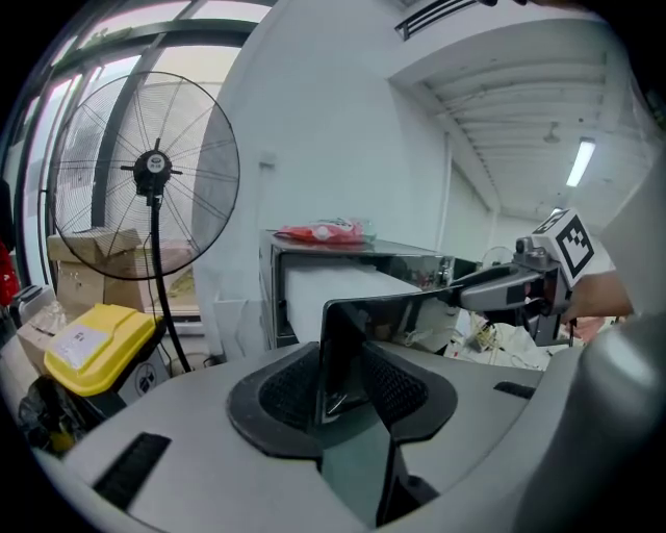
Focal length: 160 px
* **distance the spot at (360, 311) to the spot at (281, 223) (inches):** 34.8
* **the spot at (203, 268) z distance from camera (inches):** 27.7
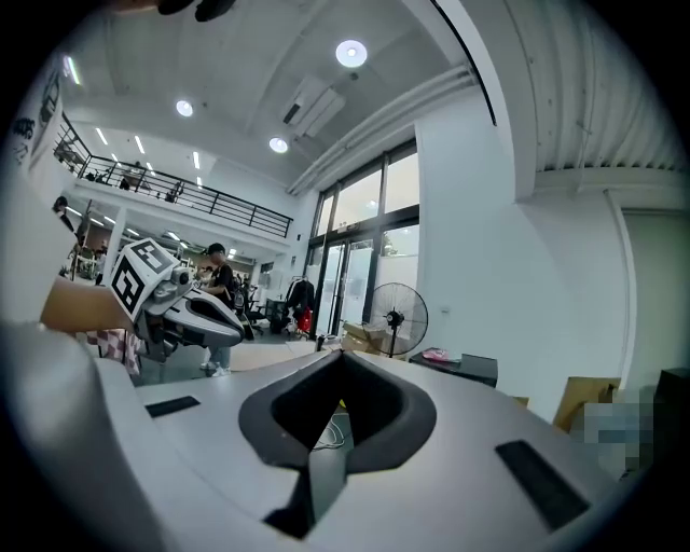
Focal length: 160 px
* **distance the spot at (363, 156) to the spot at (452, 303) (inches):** 150.8
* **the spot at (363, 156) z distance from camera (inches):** 138.7
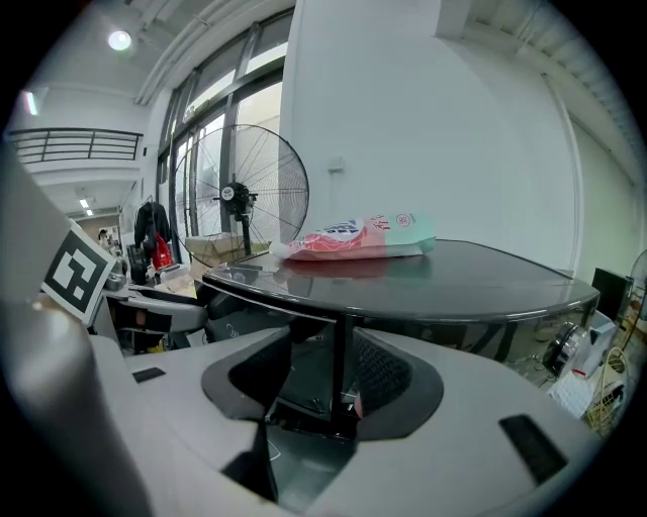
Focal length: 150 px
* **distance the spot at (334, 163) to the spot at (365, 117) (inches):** 12.8
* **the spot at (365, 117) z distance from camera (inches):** 26.0
